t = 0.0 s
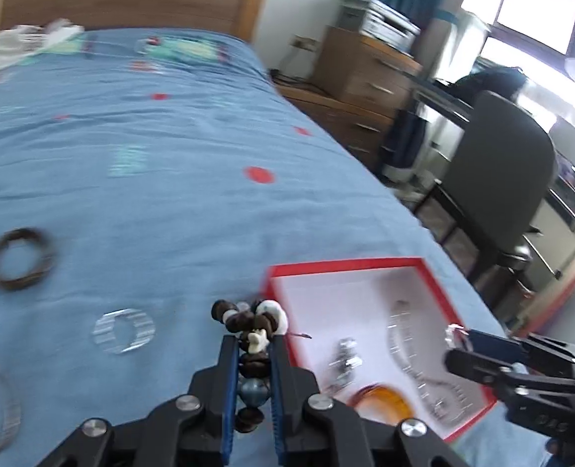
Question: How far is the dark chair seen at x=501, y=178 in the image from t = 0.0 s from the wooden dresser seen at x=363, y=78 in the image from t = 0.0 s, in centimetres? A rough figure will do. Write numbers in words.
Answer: One hundred one centimetres.

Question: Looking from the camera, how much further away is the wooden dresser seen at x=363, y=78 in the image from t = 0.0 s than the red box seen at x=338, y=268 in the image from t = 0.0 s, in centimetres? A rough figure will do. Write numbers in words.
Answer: One hundred twenty-two centimetres.

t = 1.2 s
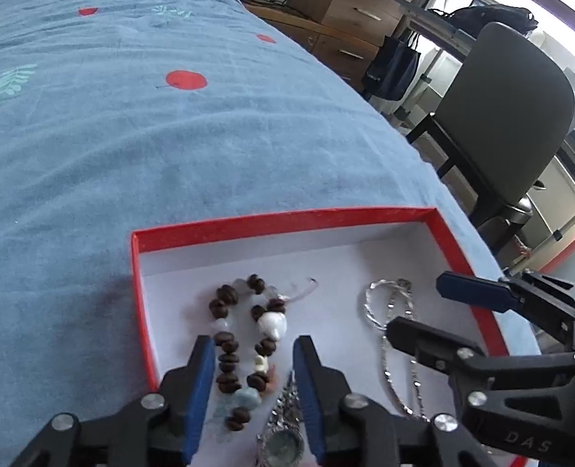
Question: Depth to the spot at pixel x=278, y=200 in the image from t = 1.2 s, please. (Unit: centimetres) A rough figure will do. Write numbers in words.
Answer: Twenty-one centimetres.

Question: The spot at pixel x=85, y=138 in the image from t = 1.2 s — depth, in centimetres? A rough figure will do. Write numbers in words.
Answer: Eighteen centimetres.

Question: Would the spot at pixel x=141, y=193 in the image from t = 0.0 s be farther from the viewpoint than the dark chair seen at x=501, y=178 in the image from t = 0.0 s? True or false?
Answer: False.

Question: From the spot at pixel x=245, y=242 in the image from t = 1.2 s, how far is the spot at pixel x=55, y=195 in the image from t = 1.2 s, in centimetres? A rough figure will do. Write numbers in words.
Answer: Twelve centimetres.

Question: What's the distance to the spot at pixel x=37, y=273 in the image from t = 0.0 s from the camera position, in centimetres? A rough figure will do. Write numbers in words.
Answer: Twenty centimetres.

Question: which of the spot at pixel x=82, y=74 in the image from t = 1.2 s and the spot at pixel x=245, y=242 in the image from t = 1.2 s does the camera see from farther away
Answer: The spot at pixel x=82, y=74 in the image from t = 1.2 s.

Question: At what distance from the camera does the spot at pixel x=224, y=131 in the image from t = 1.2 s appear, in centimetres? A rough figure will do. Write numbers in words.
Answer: Twenty-four centimetres.

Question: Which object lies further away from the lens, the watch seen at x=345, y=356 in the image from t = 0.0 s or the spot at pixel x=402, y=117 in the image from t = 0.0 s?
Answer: The spot at pixel x=402, y=117 in the image from t = 0.0 s.

